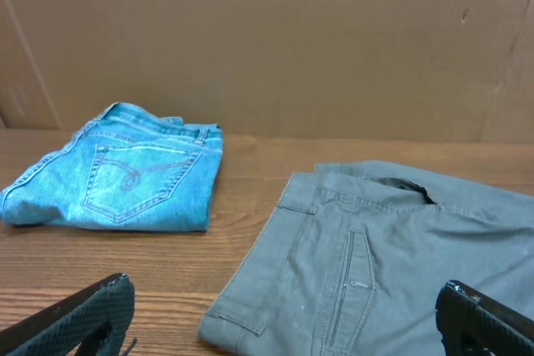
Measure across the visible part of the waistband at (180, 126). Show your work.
Physical span ≈ 19.4 cm
Edges: (106, 109), (222, 136)
Span in pixels = √((222 - 106)² + (136 - 109)²) = 119 px
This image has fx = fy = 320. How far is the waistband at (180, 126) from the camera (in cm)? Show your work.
Distance from the camera = focal length · physical span / span in pixels = 320 · 19.4 / 119 = 52.2 cm
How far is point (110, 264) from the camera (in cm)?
32.7
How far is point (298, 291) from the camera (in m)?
0.30
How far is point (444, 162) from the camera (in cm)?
54.5
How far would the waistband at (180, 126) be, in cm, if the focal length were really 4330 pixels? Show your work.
Distance from the camera = focal length · physical span / span in pixels = 4330 · 19.4 / 119 = 705.9 cm
